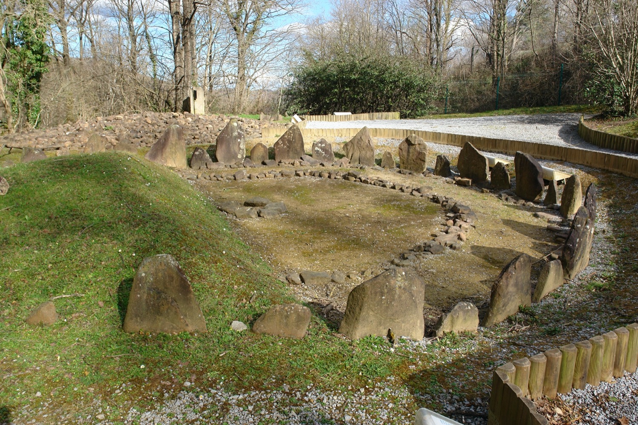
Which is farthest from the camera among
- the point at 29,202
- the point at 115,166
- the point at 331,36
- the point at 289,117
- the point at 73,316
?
the point at 331,36

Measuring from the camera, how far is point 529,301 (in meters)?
4.89

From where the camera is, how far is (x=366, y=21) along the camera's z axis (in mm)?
35281

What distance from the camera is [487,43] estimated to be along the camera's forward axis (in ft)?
103

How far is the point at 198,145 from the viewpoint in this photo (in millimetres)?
13922

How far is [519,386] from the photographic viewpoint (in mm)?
3057

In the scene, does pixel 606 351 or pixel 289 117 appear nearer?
pixel 606 351

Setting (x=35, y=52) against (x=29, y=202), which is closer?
(x=29, y=202)

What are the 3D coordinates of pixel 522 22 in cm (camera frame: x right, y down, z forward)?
(1335, -1248, 3250)

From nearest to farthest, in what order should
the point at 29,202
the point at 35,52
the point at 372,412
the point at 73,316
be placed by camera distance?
the point at 372,412
the point at 73,316
the point at 29,202
the point at 35,52

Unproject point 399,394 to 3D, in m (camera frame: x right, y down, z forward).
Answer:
(0.54, 1.22, 3.32)

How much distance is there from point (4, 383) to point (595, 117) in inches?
701

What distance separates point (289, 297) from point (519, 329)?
2.17 meters

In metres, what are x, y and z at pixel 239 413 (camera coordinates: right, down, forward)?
(-0.49, 1.24, 3.05)

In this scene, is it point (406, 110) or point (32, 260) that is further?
point (406, 110)

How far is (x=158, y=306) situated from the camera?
12.6ft

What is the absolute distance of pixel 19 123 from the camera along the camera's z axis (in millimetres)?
16750

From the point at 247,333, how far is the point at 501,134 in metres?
13.6

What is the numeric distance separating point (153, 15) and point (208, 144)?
42.4ft

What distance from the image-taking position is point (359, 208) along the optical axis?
870 centimetres

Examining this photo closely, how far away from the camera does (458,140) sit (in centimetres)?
1394

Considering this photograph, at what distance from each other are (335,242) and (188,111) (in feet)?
38.5

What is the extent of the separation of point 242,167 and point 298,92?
14.1 metres
